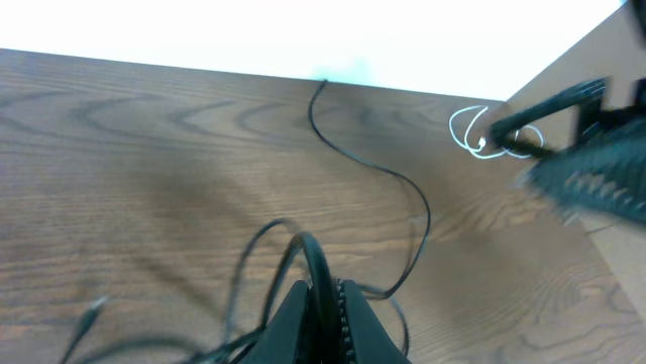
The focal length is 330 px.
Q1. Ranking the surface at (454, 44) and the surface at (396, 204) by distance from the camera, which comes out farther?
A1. the surface at (454, 44)

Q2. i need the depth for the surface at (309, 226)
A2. 475 mm

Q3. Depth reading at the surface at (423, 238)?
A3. 558 mm

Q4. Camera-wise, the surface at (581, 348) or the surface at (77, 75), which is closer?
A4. the surface at (77, 75)

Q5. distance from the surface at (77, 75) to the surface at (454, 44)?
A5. 652 mm

